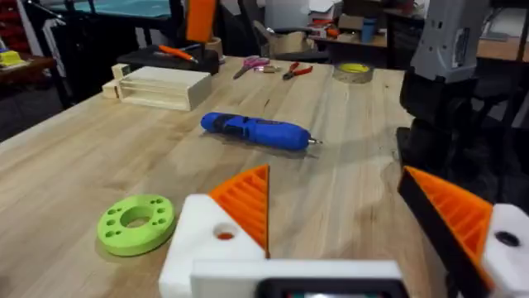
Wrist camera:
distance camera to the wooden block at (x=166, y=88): 65.8 centimetres
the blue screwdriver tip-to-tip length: 22.4 centimetres
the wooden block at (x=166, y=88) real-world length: 20.8 centimetres
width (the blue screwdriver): 4.3 centimetres
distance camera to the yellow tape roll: 79.3 centimetres
